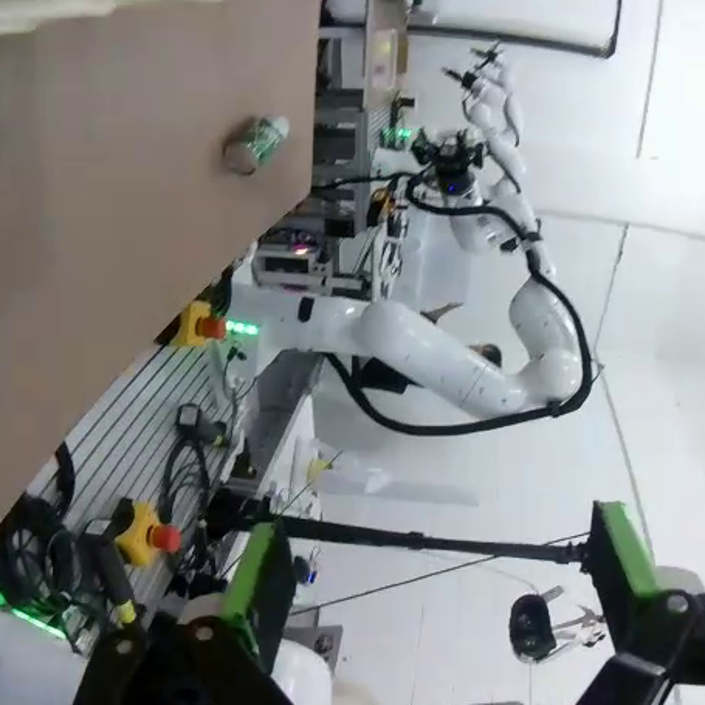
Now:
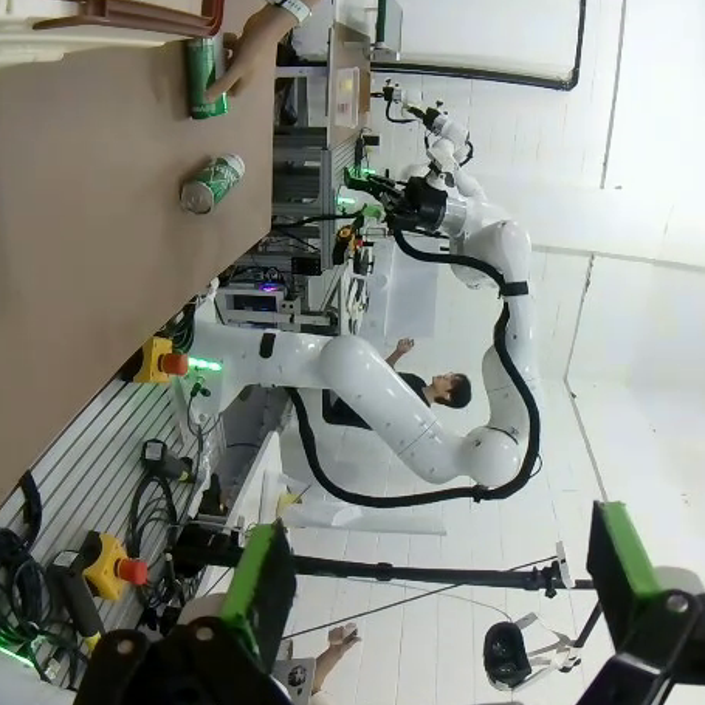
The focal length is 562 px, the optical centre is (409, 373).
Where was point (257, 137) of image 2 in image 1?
[301, 97]
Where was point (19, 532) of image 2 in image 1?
[52, 500]
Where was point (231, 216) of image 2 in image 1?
[274, 177]
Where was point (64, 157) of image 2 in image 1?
[107, 115]
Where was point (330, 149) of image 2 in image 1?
[366, 111]
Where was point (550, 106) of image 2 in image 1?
[587, 73]
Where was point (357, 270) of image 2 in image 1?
[390, 233]
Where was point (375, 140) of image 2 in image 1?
[411, 102]
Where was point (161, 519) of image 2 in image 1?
[194, 484]
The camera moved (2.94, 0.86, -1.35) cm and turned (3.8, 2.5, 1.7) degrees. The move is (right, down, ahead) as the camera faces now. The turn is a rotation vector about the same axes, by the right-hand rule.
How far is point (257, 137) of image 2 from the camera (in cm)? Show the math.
Same point in image 1: (301, 97)
Lens distortion: too large to triangulate
Depth by eye ≈ 97.1 cm
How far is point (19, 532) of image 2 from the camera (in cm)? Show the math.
Same point in image 1: (52, 500)
Lens distortion: too large to triangulate
Depth by eye ≈ 56.8 cm
